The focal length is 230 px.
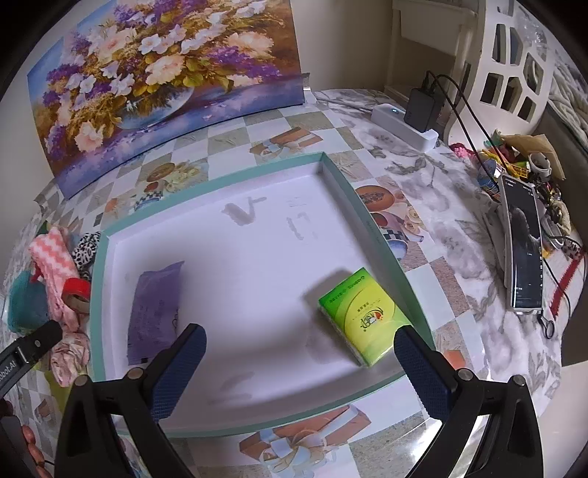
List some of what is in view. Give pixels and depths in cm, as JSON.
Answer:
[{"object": "purple tissue pack", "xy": [156, 312], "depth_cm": 16.8}, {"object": "green tissue pack", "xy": [362, 316], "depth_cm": 15.4}, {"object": "shallow white tray", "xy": [257, 235], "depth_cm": 21.9}]

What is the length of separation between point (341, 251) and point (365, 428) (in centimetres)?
15.8

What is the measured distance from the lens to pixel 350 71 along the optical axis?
1.285ft

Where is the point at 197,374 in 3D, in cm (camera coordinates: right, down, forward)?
(-8.5, 9.7, 15.8)

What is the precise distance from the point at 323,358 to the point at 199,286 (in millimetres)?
128

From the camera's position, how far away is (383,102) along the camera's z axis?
37.4 centimetres

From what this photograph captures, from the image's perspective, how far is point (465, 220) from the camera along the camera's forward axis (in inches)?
8.73

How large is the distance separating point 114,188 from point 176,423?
1.251 ft

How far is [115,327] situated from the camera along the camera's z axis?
6.91 inches

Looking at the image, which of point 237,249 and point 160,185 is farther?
point 160,185

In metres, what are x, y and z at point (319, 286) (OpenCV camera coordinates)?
(0.018, 0.023, 0.191)

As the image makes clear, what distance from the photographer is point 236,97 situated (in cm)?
32.0

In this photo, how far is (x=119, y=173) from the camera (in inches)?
12.17

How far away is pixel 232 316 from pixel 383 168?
0.248 metres

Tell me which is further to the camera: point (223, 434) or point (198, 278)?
point (198, 278)

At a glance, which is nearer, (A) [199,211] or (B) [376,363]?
(B) [376,363]

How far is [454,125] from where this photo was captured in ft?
0.879

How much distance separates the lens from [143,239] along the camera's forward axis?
225 millimetres
